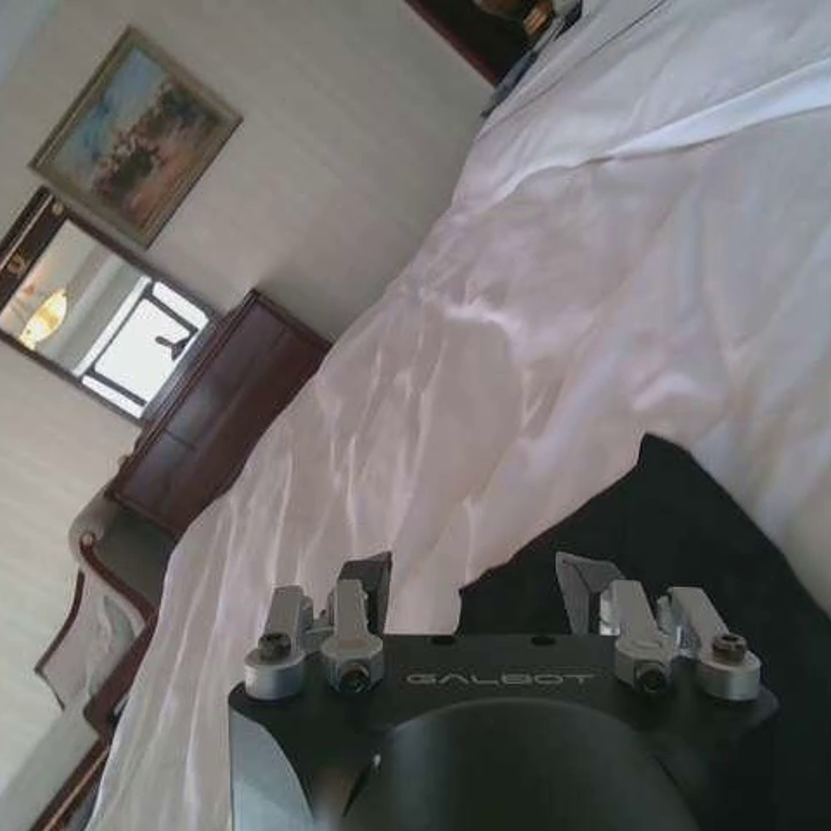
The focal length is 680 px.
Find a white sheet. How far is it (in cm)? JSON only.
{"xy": [719, 238], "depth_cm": 45.6}
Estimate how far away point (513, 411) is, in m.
0.600
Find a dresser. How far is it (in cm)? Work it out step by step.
Location: (250, 367)
Opposite edges: (139, 513), (288, 315)
Size in pixels = sqrt((288 - 139)^2 + (513 - 315)^2) = 248 px
Real size: about 112.8 cm
Depth = focal length * real size / size in pixels = 680 * 112.8 / 248 = 309.3 cm
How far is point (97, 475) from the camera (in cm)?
344.5
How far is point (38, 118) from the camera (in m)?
3.067
